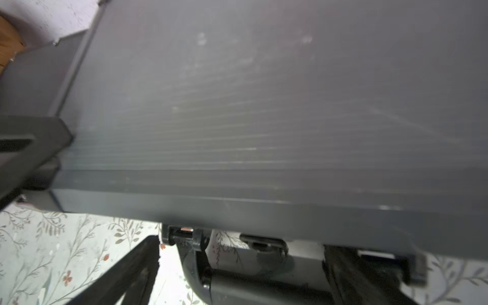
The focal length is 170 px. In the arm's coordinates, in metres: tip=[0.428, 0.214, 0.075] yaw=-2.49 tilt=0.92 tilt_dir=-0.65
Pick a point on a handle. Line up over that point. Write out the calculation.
Handle: at (263, 280)
Where the gripper would land: (243, 246)
Gap right in the picture: about 0.001 m
Gap up in the picture: about -0.023 m
Picture right, in the arm's axes = (cos(yaw), sin(yaw)) = (cos(-2.49), sin(-2.49)) = (-0.795, -0.606)
Picture up, in the arm's axes = (-sin(yaw), cos(yaw)) = (0.606, -0.795)
Move = gap right * picture right + gap up * picture up = 0.001 * (-0.795, -0.606) + (-0.023) * (0.606, -0.795) = (-0.015, 0.018) m
New position = tip + move = (0.428, 0.214) + (-0.015, 0.018) = (0.413, 0.232) m
Distance to move = sqrt((-0.015)^2 + 0.018^2) = 0.023 m
Lined up to begin with (within 0.02 m)? 0.023 >= 0.02, so no
